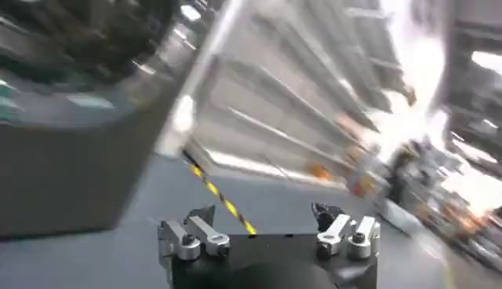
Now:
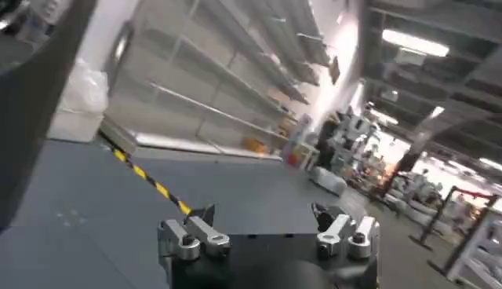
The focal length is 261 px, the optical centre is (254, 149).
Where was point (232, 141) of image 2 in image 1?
[297, 166]
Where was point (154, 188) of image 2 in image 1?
[222, 203]
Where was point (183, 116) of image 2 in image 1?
[254, 139]
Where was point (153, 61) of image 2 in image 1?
[232, 88]
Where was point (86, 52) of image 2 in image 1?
hidden
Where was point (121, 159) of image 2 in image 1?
[198, 175]
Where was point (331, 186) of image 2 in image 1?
[401, 224]
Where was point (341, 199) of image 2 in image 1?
[413, 240]
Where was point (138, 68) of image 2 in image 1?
[219, 94]
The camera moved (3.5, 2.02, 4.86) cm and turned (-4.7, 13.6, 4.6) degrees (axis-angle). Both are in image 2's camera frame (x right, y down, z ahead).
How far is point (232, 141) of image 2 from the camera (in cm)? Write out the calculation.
In image 1: (297, 166)
Lens distortion: small
Without the rotation = (297, 166) rotated by (4.7, -13.6, -4.6) degrees = (235, 143)
Parallax in x = 235 - 232 = 3 px, too small to triangulate
Depth ≈ 313.6 cm
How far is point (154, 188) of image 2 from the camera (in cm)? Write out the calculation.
In image 1: (222, 203)
Lens distortion: small
Without the rotation = (222, 203) rotated by (4.7, -13.6, -4.6) degrees = (161, 188)
Parallax in x = 161 - 154 = 7 px, too small to triangulate
Depth ≈ 125.5 cm
